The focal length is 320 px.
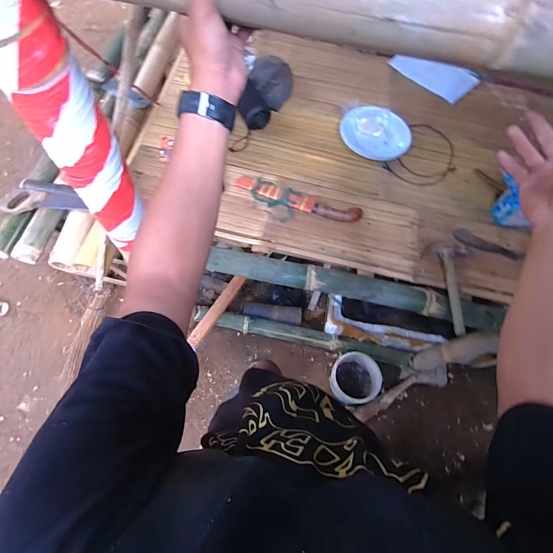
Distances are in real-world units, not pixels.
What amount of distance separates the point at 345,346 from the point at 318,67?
3.908 feet

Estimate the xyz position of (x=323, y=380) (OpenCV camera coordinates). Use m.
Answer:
(0.212, 0.468, 1.434)

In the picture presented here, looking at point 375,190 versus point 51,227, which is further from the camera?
point 51,227

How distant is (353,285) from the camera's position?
0.87 meters

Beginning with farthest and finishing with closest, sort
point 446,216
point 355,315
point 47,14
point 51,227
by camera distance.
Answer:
point 355,315
point 51,227
point 446,216
point 47,14

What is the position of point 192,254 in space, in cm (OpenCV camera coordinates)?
(-9.6, -2.5, 36.3)

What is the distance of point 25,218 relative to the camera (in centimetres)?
108.1

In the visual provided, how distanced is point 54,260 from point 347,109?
1.09m

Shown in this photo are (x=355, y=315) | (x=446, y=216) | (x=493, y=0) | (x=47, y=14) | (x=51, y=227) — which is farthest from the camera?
(x=355, y=315)

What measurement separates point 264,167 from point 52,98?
59.0 cm

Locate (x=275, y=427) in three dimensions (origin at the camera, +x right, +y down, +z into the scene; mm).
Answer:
(-1, 156, 329)

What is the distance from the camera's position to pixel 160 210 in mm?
346

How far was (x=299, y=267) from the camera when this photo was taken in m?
0.87

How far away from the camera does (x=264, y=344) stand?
1513 millimetres

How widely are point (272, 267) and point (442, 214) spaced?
1.911ft

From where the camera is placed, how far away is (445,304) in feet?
2.81

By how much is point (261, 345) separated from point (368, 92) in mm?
1173

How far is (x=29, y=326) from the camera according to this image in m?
1.57

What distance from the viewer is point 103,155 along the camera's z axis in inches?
23.06

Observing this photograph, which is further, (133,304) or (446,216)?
(446,216)

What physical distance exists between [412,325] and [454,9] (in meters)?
1.30

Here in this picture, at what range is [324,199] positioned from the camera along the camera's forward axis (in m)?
0.96

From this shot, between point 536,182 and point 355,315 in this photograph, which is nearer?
point 536,182
